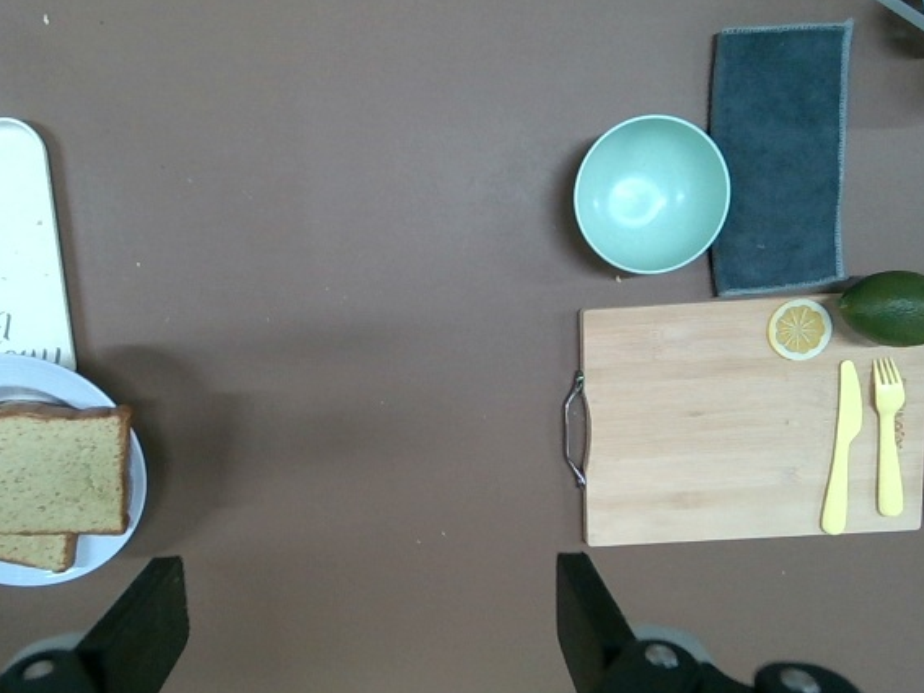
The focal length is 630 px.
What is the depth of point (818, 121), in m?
0.574
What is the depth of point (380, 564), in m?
0.641
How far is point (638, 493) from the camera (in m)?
0.617
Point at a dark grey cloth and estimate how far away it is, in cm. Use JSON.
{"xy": [778, 154], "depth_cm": 57.8}
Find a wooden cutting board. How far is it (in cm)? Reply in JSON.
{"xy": [704, 423], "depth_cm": 60.6}
